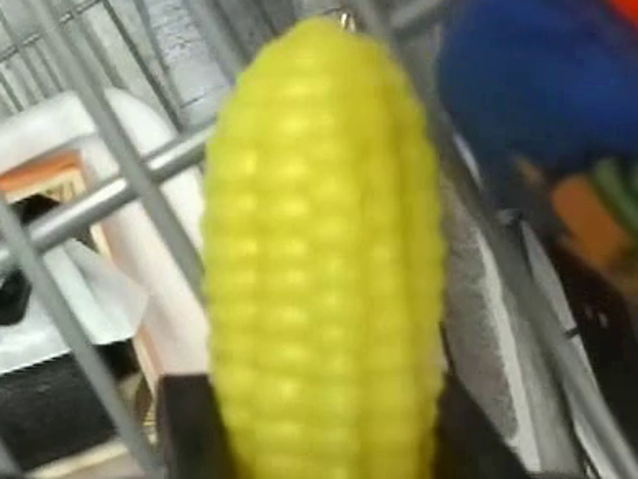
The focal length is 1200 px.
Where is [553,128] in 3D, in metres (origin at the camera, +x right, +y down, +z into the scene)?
(0.023, -0.011, 0.127)

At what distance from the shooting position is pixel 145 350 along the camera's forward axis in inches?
21.47

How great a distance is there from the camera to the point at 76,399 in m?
0.52

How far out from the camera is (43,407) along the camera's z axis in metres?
0.52

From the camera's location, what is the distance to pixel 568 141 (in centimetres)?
12.7

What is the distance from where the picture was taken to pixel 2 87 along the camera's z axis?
31.88 inches

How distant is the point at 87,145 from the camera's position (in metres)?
0.57

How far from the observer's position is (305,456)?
0.507 feet

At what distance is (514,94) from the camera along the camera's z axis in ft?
0.42

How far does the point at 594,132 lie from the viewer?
12.2cm
